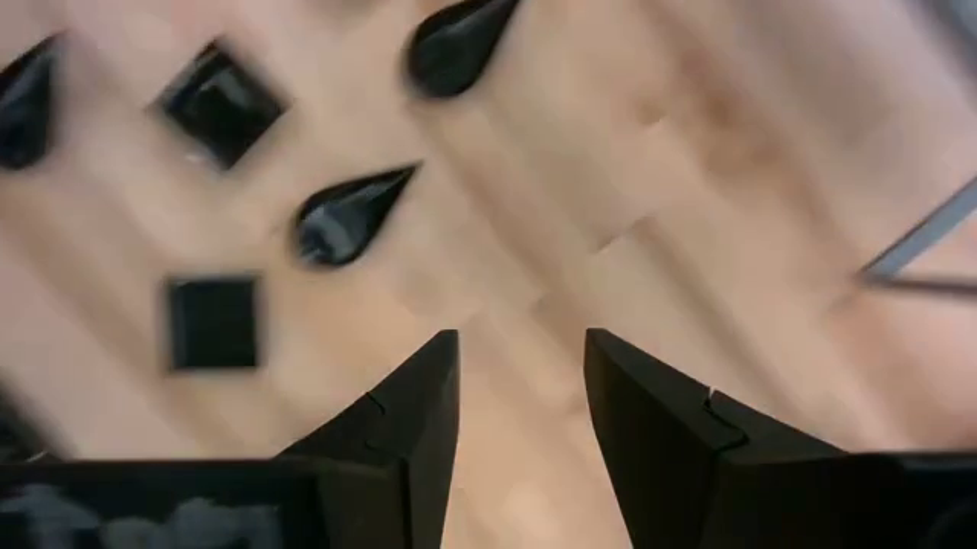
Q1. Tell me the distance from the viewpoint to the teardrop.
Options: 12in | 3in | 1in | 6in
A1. 12in

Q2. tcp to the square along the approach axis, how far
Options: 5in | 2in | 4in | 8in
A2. 8in

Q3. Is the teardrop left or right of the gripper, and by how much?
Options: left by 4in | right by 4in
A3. left by 4in

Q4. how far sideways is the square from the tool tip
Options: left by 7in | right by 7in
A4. left by 7in

